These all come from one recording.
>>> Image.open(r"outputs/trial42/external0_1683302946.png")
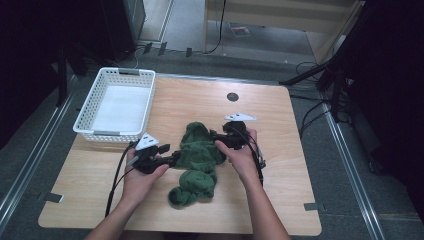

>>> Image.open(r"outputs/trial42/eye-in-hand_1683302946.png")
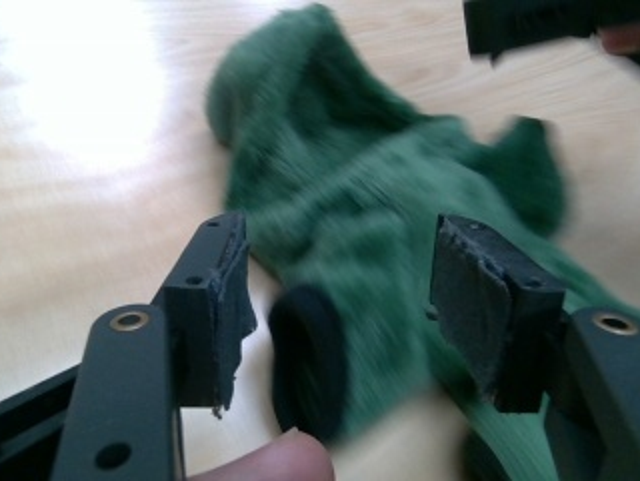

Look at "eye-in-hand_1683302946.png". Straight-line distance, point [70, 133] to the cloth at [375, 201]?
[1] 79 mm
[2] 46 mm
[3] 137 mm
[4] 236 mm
[3]
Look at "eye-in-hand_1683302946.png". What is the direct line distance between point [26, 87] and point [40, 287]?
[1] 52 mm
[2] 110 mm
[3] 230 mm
[2]
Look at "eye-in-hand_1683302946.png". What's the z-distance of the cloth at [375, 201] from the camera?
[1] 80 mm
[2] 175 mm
[2]
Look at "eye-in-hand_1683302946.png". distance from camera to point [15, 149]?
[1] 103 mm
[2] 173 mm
[2]
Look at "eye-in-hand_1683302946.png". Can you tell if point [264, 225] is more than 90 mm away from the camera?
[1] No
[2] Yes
[2]
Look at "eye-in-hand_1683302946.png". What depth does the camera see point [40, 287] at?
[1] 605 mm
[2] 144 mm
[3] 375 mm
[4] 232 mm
[2]
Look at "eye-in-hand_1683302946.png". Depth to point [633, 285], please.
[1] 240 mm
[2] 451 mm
[1]
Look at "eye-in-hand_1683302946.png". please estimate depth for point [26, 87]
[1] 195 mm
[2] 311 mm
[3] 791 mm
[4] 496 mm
[1]
